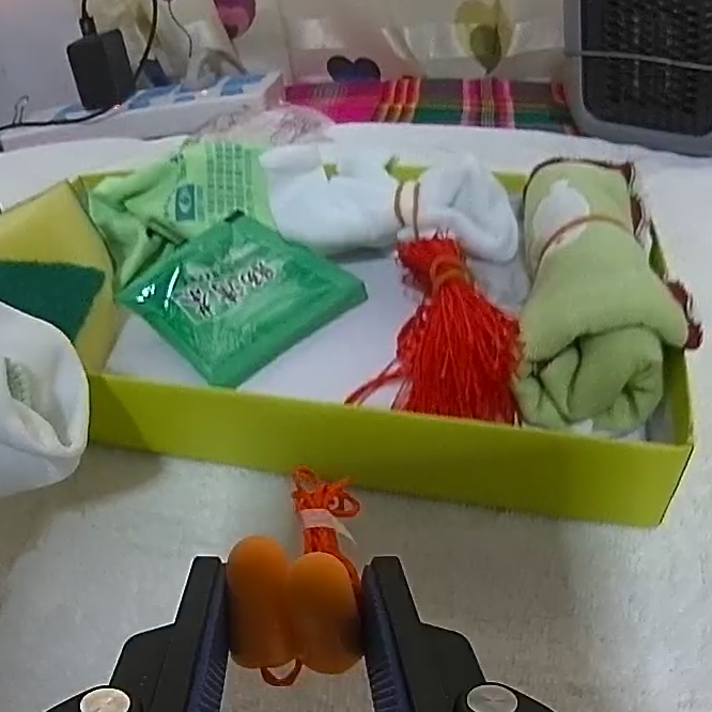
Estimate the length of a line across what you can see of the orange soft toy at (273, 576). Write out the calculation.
Actual size ≈ 2.2 cm
Edges: (227, 578), (357, 575)
Apparent size = √((357 − 227)² + (578 − 575)²) = 130 px
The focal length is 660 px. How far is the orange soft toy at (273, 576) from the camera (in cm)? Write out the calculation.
Depth = focal length × actual size / apparent size = 660 × 2.2 / 130 = 11.2 cm
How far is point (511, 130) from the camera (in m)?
0.393
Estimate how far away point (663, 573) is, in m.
0.152
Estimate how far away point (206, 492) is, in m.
0.199
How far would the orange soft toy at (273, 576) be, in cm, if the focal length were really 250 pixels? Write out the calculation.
Depth = focal length × actual size / apparent size = 250 × 2.2 / 130 = 4.2 cm
